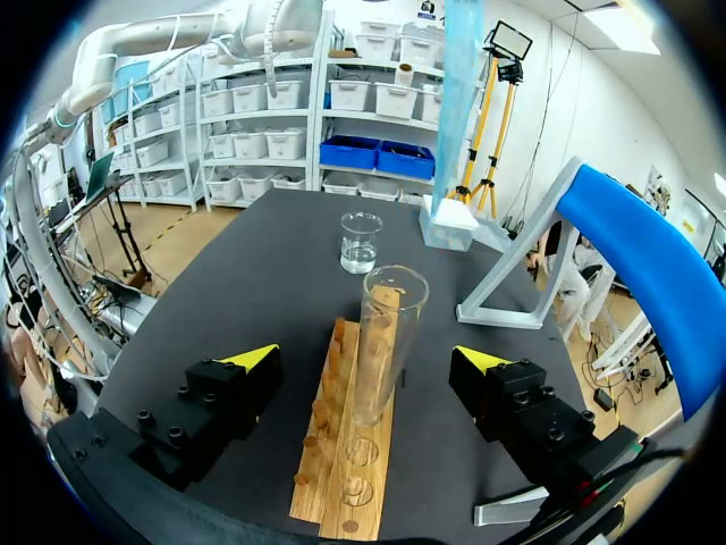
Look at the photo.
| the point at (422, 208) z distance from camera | 0.54 m |
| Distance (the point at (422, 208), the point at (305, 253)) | 0.29 m |
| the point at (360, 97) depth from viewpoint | 1.39 m |
